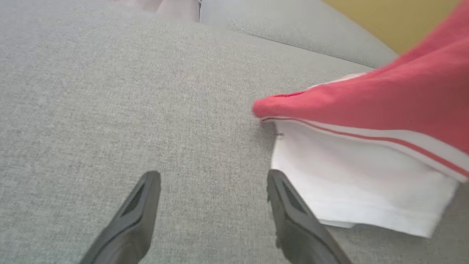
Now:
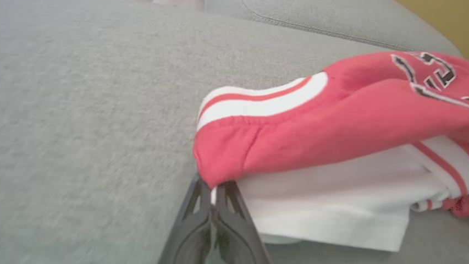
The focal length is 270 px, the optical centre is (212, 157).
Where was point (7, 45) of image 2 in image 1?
[66, 28]
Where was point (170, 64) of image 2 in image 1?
[177, 48]
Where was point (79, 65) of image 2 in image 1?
[117, 43]
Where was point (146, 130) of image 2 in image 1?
[163, 80]
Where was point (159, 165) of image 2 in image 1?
[172, 97]
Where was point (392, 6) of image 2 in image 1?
[358, 32]
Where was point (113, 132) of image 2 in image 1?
[143, 79]
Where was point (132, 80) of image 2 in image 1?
[152, 54]
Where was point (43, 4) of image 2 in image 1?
[83, 6]
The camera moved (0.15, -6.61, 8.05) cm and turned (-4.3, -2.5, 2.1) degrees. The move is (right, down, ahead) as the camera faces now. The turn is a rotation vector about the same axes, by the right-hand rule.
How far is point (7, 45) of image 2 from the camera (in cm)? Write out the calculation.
Match in image 1: (66, 28)
Lens distortion: too large to triangulate
Depth: about 17.8 cm
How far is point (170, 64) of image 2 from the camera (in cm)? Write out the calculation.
Match in image 1: (177, 48)
Lens distortion: small
Without the rotation = (177, 48) rotated by (4.3, 2.5, -2.1) degrees = (183, 25)
Parallax in y = 25 - 64 = -39 px
Pixels from centre = 25 - 157 = -132 px
Depth = (focal length * move down - pixels from centre * move ahead) / parallax = (270 * (-6.61) - (-132) * 8.05) / (-39) = (-1784.7 - (-1062.6)) / (-39) = -722.1 / (-39) = 18.5 cm
